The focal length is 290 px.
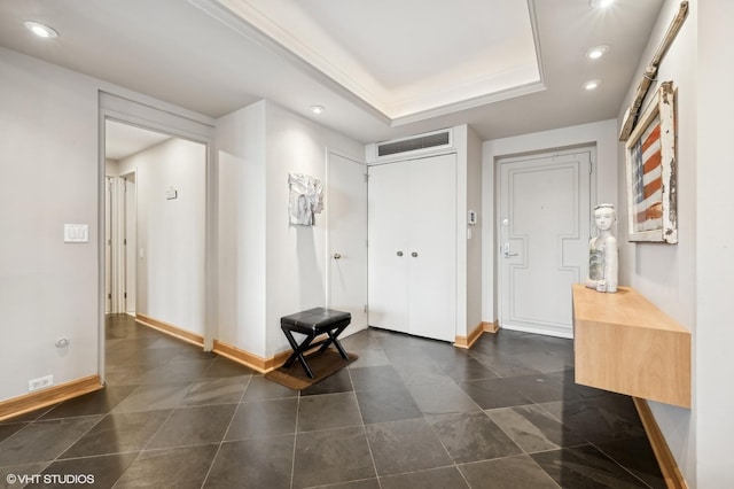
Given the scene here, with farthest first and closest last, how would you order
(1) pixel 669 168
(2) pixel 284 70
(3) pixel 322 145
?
(3) pixel 322 145, (2) pixel 284 70, (1) pixel 669 168

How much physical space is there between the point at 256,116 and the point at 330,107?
2.23ft

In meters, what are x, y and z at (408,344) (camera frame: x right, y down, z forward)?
(0.47, 1.12, 3.22)

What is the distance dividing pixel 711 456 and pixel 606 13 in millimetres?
2085

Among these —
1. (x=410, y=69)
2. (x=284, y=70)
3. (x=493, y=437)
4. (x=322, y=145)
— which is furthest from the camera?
(x=322, y=145)

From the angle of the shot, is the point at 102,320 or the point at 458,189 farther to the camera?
the point at 458,189

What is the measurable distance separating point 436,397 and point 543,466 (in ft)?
2.51

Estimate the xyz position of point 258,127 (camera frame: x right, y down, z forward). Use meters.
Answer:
(-0.97, -1.04, 2.58)

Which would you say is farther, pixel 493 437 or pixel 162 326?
pixel 162 326

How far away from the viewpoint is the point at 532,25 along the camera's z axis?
1671 mm

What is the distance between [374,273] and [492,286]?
1.51 metres

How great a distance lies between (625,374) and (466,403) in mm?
1091

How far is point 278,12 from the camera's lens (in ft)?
6.09

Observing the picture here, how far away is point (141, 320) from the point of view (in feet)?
13.1

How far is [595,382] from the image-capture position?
1.29m

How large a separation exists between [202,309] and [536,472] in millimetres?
3202

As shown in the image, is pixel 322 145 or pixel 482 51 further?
pixel 322 145

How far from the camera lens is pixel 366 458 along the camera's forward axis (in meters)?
1.54

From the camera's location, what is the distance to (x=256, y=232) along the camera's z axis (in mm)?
2602

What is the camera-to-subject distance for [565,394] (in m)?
2.17

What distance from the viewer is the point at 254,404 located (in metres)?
2.05

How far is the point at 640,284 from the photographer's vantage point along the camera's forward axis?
1.89m

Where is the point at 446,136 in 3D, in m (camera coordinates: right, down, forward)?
(0.89, -1.21, 3.20)
